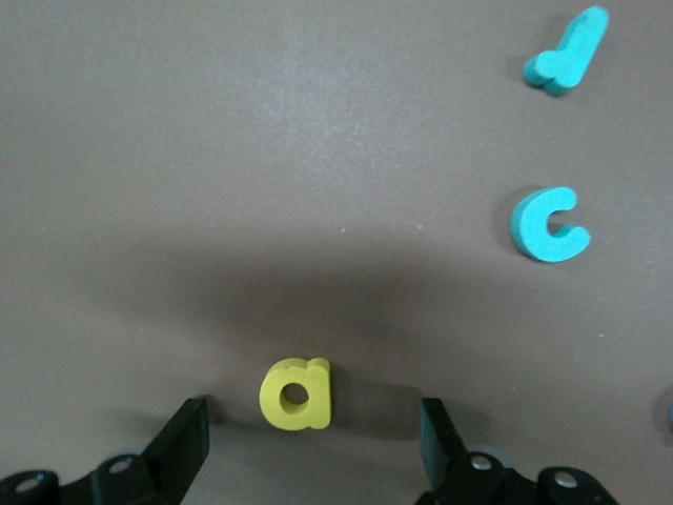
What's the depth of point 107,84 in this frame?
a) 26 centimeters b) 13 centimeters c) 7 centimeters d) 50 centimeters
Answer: b)
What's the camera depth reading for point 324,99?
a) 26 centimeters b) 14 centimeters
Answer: b)
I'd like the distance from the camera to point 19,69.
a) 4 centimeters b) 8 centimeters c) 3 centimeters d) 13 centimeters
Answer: d)
